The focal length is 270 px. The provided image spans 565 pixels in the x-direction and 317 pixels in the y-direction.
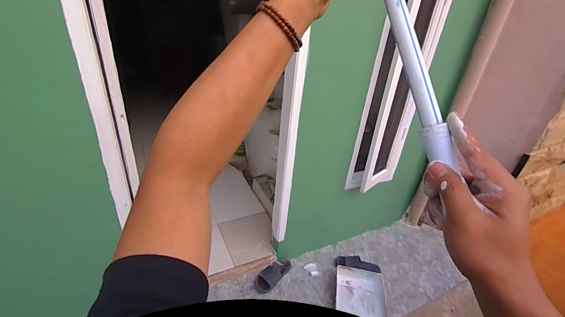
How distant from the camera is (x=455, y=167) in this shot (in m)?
0.261

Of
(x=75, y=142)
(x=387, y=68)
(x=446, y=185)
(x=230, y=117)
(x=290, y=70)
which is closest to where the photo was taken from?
(x=446, y=185)

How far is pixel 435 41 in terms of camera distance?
1.458 meters

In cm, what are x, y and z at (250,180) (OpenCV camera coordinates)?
(-28.2, 19.7, 240.0)

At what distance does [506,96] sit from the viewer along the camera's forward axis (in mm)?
1701

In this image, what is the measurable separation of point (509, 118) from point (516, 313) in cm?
195.0

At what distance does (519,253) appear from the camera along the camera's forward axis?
217mm

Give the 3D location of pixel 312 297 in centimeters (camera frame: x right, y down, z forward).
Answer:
(17.1, 79.9, 156.8)

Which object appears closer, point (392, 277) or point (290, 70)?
point (290, 70)

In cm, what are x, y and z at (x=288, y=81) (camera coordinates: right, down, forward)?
(2.6, -35.2, 124.9)

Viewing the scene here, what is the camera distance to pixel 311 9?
289 millimetres

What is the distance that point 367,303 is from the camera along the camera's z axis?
1534mm

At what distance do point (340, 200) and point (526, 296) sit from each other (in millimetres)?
1628

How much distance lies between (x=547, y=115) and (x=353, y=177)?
3.823 feet

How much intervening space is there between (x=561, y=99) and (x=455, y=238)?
76.34 inches

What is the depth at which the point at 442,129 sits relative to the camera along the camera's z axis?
26.3 centimetres

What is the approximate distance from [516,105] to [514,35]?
1.344ft

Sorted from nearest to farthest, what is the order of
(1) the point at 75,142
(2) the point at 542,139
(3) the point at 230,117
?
(3) the point at 230,117
(2) the point at 542,139
(1) the point at 75,142

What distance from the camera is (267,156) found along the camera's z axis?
2.243 meters

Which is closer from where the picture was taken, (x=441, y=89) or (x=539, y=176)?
(x=441, y=89)

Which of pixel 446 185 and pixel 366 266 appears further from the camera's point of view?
pixel 366 266

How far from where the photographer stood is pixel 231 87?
0.897 feet

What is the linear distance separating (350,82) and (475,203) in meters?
1.358
